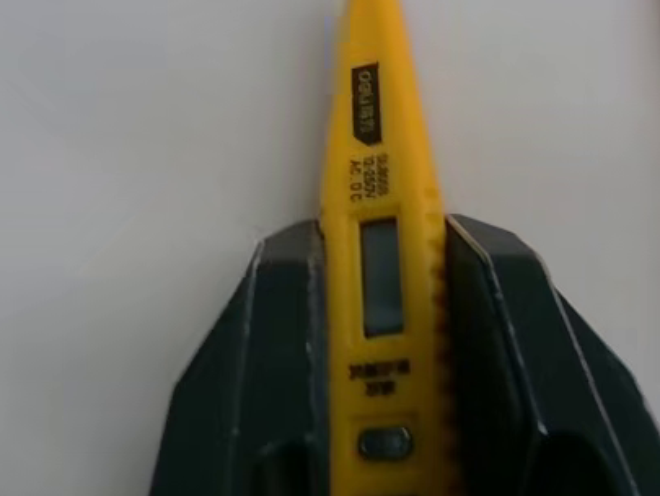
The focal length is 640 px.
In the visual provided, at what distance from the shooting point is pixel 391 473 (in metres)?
0.074

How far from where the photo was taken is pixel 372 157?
0.313ft

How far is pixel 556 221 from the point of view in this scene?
4.17 inches

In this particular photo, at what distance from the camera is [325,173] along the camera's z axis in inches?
3.82

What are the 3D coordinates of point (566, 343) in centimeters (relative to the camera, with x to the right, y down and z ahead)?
(2.4, 1.0, 6.3)

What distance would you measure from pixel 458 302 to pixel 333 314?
0.054 feet

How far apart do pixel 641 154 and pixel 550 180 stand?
2.0cm

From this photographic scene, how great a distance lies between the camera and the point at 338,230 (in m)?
0.091

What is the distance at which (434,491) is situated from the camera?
73 millimetres

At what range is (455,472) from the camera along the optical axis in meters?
0.073

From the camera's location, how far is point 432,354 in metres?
0.079

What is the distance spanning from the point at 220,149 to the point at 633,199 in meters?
0.074

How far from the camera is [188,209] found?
0.112 m

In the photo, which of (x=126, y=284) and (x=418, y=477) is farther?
(x=126, y=284)

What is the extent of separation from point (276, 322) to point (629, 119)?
0.087 metres

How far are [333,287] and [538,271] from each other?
1.09 inches

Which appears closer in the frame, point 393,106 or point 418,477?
point 418,477

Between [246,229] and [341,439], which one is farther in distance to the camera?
[246,229]

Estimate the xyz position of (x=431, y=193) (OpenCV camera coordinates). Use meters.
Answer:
(0.015, -0.008, 0.092)

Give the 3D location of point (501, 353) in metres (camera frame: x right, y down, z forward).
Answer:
(0.017, 0.010, 0.063)
